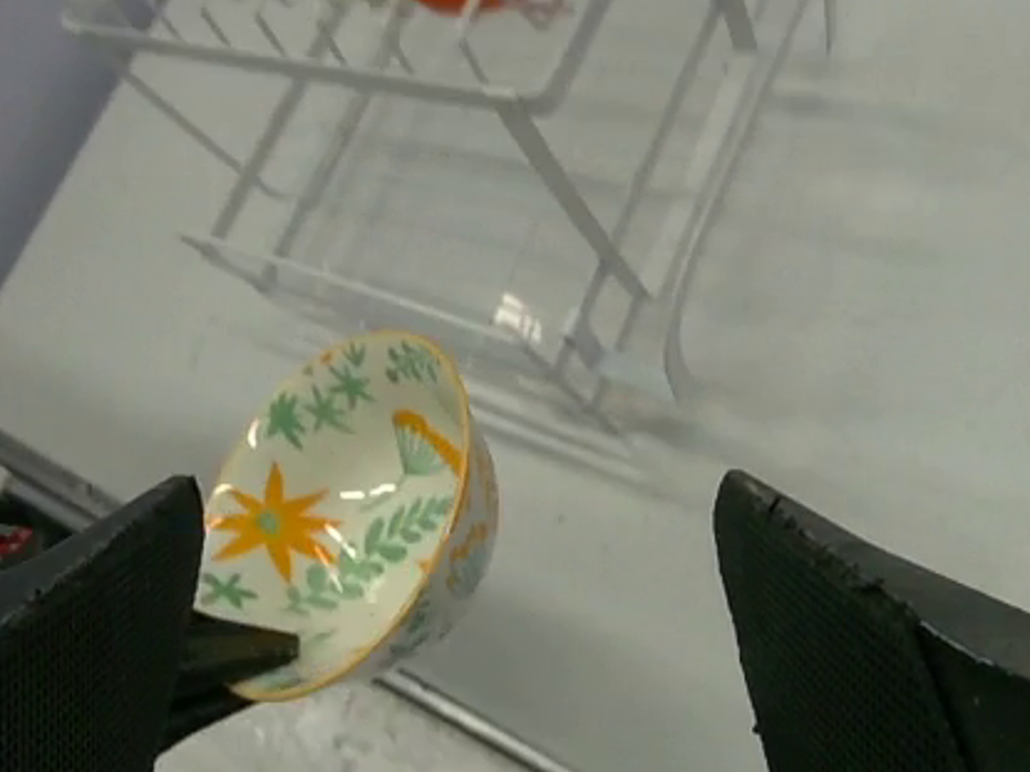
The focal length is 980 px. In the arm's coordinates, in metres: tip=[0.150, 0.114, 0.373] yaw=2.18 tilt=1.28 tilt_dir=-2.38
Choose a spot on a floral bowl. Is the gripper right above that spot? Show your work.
Floral bowl: at (351, 510)
Where the gripper would land: (826, 642)
Gap right in the image ≈ -0.128 m
Gap up in the image ≈ 0.035 m
Image right, in the arm's axes = (cos(yaw), sin(yaw)) = (cos(2.18), sin(2.18)) = (-0.572, 0.820)
Image up, in the arm's axes = (-sin(yaw), cos(yaw)) = (-0.820, -0.572)
Move = gap right * image right + gap up * image up = -0.128 * (-0.572, 0.820) + 0.035 * (-0.820, -0.572) = (0.045, -0.125) m
New position = tip + move = (0.150, 0.114) + (0.045, -0.125) = (0.195, -0.011) m
Distance to move = sqrt(0.045^2 + (-0.125)^2) = 0.133 m
Lined up (within 0.02 m)? 0.133 >= 0.02, so no
